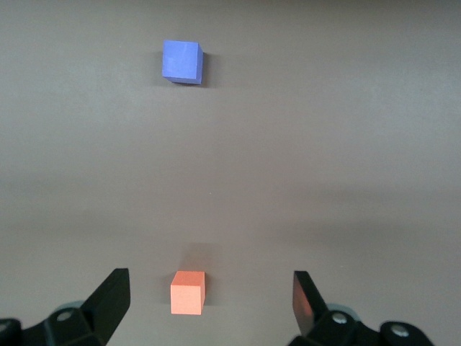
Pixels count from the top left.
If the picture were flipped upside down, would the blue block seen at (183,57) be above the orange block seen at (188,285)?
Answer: no
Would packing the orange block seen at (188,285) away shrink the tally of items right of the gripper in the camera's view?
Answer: no
